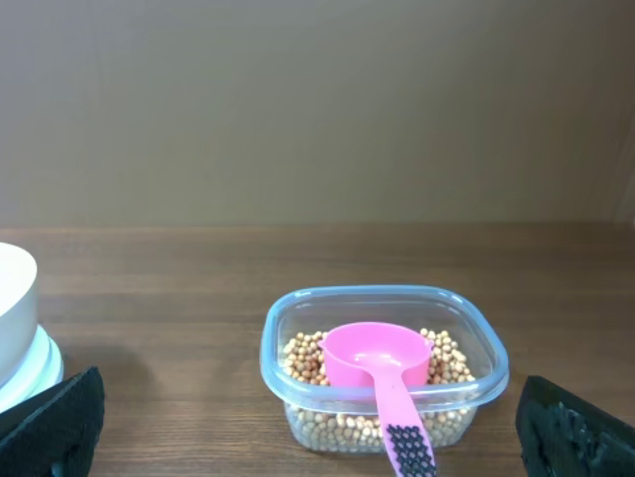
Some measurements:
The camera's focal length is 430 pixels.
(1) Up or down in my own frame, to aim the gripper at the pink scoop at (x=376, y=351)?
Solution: Down.
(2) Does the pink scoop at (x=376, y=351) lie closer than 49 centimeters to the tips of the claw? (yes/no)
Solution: Yes.
